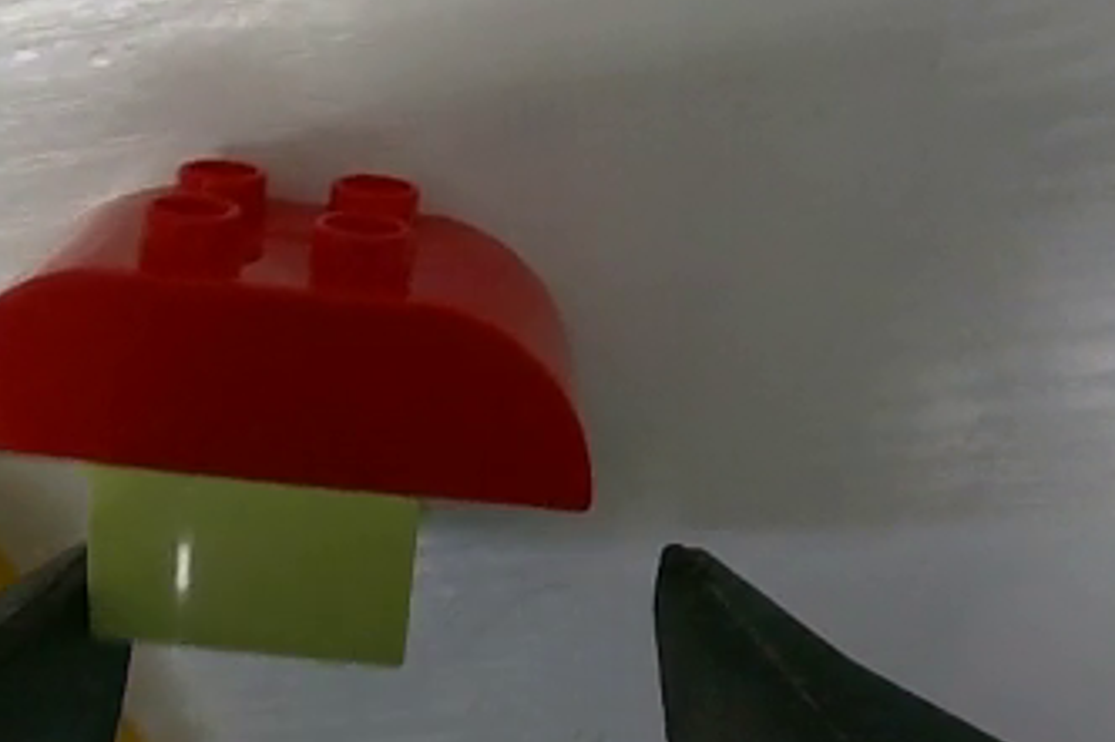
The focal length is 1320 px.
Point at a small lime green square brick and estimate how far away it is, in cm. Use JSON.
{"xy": [293, 572], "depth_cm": 12.7}
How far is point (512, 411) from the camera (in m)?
0.121
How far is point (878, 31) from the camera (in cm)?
13.6
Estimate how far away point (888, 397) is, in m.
0.152
